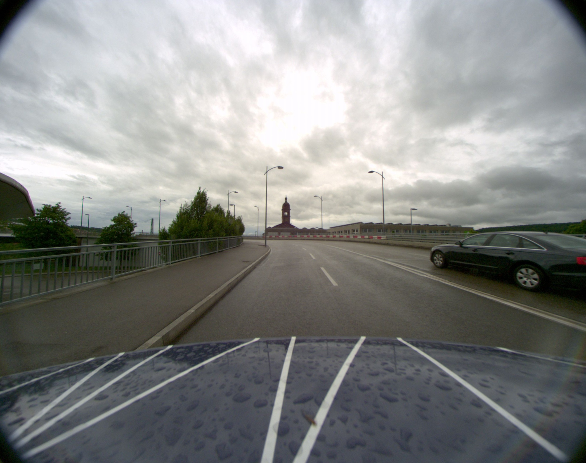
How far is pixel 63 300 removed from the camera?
14.5ft

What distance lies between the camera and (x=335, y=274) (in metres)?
7.89

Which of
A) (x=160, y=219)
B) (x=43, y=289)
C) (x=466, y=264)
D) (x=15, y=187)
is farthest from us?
(x=160, y=219)

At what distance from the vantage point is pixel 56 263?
13.8ft

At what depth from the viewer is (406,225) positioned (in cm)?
6600

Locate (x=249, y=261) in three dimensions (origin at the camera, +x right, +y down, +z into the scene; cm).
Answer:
(-237, 148, 1083)

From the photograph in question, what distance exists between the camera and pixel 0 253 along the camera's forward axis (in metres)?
58.4

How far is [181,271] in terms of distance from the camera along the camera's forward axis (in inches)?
301

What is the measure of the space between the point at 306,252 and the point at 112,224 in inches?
1652

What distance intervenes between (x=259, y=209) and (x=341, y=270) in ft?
156

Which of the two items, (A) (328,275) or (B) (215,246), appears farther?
(B) (215,246)

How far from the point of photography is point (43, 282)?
399cm

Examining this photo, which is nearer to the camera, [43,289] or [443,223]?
[43,289]

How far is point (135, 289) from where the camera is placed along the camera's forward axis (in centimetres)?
531

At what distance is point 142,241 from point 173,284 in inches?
1801

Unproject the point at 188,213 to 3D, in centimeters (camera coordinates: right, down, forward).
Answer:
(-649, -128, 1265)

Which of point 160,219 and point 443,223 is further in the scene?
point 443,223

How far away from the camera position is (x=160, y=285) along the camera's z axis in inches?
227

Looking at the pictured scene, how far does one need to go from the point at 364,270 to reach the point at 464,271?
3.21m

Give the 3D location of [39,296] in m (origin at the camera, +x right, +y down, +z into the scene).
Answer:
(-4.85, 1.20, 3.92)

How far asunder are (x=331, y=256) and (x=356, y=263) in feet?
8.91

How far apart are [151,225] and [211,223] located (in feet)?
258

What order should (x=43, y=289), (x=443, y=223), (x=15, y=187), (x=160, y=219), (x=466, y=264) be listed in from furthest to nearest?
(x=443, y=223)
(x=160, y=219)
(x=15, y=187)
(x=466, y=264)
(x=43, y=289)
